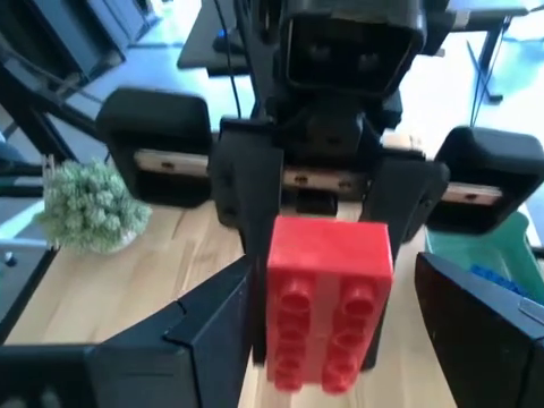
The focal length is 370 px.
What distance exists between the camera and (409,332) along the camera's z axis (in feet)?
1.532

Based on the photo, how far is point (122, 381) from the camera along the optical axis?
0.043 m

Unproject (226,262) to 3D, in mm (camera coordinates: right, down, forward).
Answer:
(-69, 90, 575)

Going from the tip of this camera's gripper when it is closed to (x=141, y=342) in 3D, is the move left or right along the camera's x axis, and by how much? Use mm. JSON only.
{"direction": "left", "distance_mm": 42}

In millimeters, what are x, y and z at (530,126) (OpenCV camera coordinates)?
(1419, -427, 1884)

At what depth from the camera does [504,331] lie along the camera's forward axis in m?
0.062

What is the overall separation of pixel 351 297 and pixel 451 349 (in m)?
0.026

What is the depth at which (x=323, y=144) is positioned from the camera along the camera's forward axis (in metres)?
0.152

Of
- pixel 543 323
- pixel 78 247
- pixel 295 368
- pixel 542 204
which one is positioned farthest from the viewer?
pixel 542 204

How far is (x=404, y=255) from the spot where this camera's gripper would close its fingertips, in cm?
47.3

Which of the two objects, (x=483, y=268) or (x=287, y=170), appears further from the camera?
(x=483, y=268)

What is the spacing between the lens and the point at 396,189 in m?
0.144

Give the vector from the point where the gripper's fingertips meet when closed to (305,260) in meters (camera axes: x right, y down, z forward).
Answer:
(-0.013, -0.006, -0.020)

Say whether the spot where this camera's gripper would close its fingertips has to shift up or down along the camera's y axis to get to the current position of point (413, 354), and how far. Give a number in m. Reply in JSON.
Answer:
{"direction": "down", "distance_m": 0.171}

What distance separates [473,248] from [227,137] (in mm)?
500

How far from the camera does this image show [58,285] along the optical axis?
0.586 metres

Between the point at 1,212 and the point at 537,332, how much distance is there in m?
1.728

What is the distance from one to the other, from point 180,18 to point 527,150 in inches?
134.97

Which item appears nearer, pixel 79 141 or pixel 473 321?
pixel 473 321

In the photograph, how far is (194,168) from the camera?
167mm

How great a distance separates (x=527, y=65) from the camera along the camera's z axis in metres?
2.252

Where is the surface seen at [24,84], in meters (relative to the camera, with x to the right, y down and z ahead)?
(-0.328, -0.159, 0.522)

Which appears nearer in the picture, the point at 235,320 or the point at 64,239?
the point at 235,320

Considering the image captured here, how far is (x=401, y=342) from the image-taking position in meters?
0.461

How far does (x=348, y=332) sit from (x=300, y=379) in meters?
0.034

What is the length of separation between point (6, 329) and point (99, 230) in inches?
7.62

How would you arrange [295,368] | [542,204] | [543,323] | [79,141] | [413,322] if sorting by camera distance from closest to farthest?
[543,323] → [295,368] → [413,322] → [79,141] → [542,204]
